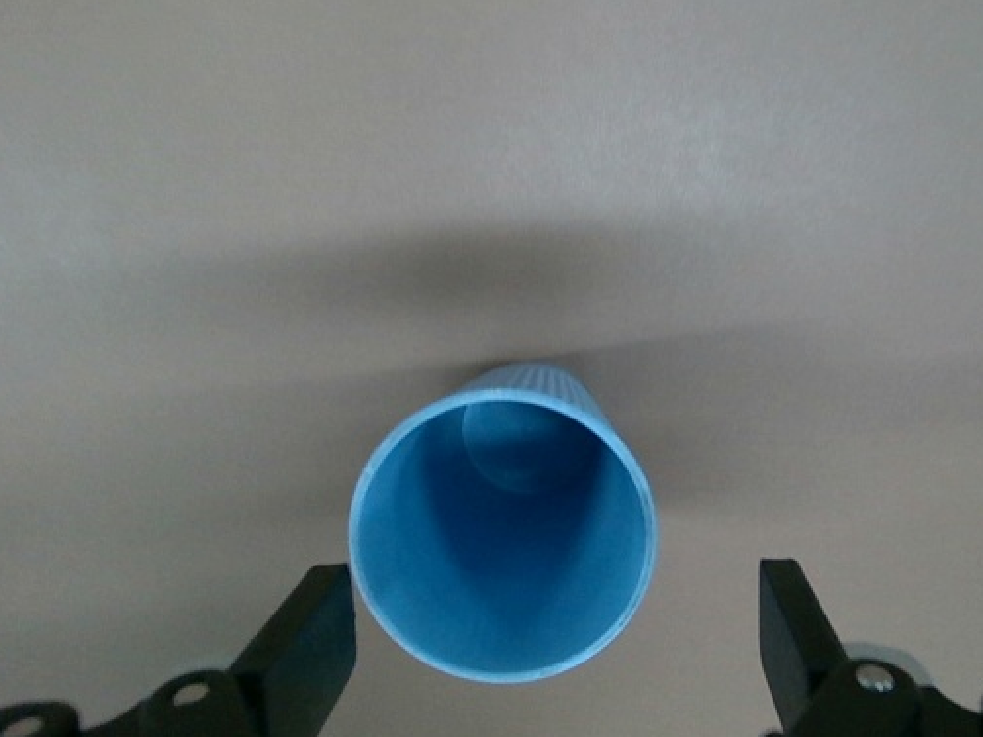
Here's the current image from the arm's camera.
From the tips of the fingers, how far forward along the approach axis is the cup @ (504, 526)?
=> 0.120 m
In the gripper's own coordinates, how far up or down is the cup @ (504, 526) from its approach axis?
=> down 0.038 m
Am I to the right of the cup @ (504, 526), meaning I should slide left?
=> yep
